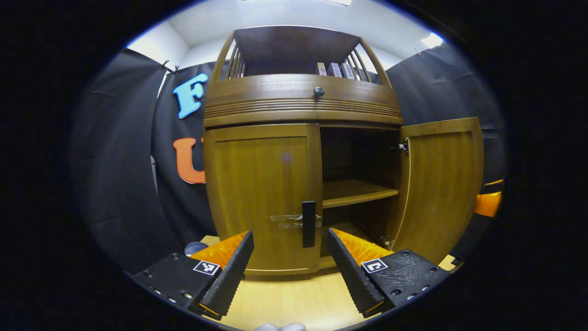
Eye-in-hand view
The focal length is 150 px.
Input: When you look at this photo, can you tell me which of the two, the spot at pixel (385, 91) or the spot at pixel (341, 62), is positioned farther away from the camera that took it?
Output: the spot at pixel (341, 62)
Input: From the camera's point of view, is the spot at pixel (414, 133) or the spot at pixel (372, 207) farther away?
Output: the spot at pixel (372, 207)
Input: Out of the spot at pixel (206, 151) and the spot at pixel (205, 218), which is closer in?
Output: the spot at pixel (206, 151)
Input: If I drew a straight line from the spot at pixel (341, 62) to the spot at pixel (219, 106), how long would it be?
Output: approx. 68.5 cm
Input: How far does the spot at pixel (219, 106) lie from the point of view of this shot?
Output: approx. 27.2 cm
